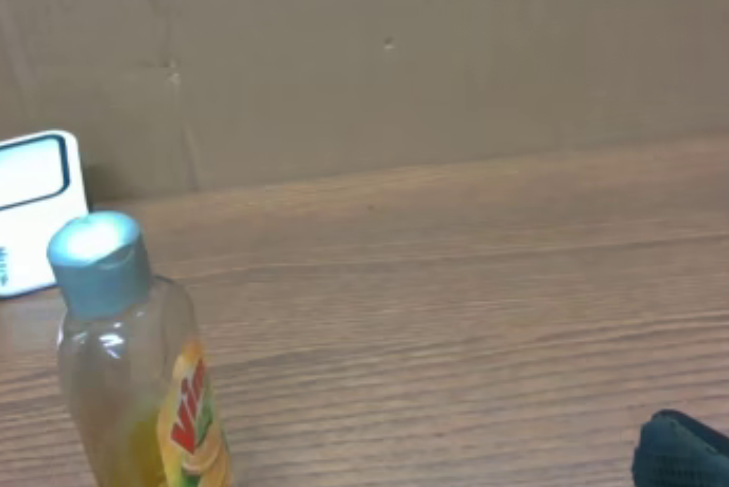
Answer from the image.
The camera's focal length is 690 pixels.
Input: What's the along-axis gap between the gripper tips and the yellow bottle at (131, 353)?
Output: 4.4 inches or so.
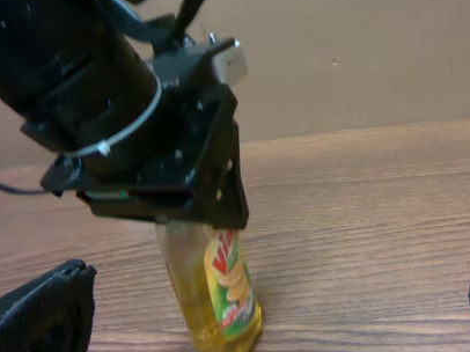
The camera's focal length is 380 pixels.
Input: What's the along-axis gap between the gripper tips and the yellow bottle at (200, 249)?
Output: 4.5 inches or so.
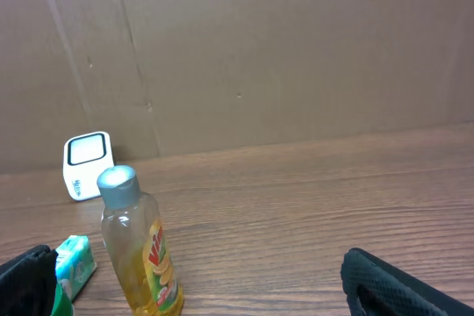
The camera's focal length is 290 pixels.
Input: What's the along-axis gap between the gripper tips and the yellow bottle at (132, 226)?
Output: 4.4 inches or so.
